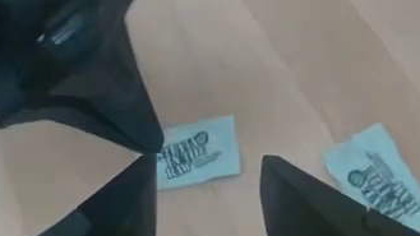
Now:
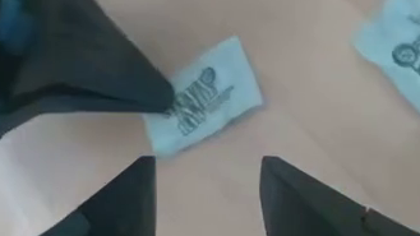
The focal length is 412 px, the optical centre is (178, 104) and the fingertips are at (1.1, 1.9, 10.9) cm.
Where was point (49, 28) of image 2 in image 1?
[97, 53]
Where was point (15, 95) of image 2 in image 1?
[49, 94]
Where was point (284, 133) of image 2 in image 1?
[252, 202]
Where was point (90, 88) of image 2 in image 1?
[103, 113]
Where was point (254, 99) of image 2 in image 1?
[234, 168]
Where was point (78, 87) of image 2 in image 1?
[95, 109]
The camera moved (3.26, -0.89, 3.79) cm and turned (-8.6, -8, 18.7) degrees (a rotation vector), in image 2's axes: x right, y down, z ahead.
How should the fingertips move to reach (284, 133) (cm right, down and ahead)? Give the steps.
Match in image 1: (252, 202)
Lens distortion: small
With the camera's turn undone = (252, 202) rotated by (8.6, 8, -18.7) degrees = (329, 103)
Disparity in x = 329 − 284 = 45 px
Pixels from centre = 329 − 178 = 151 px
Depth = (focal length × move right − pixels from centre × move ahead) ÷ disparity = (412 × 3.26 − 151 × 3.79) ÷ 45 = (1343.12 − 572.29) ÷ 45 = 770.83 ÷ 45 = 17.1 cm
Right of the camera = (x − centre x) × depth ÷ focal length = (284 − 178) × 17.1 ÷ 412 = 4.4 cm
Down from the camera = (y − centre y) × depth ÷ focal length = (133 − 104) × 17.1 ÷ 412 = 1.2 cm
Offset = (right, down, depth) − fingertips = (4.4, 1.2, 17.1) − (1.1, 1.9, 10.9) = (3.3, -0.7, 6.2) cm
Between the fingers? no
